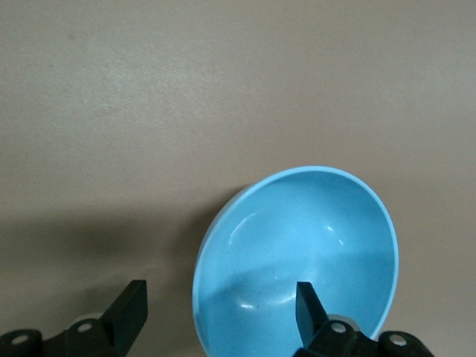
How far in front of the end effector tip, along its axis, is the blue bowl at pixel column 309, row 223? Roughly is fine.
About 0.05m.

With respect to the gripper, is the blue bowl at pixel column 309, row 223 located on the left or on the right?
Right.

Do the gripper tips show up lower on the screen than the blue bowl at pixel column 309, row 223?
Yes.

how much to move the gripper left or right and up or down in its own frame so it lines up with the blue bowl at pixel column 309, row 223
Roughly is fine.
Right 0.06m / up 0.03m.

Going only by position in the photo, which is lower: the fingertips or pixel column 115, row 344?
Pixel column 115, row 344.

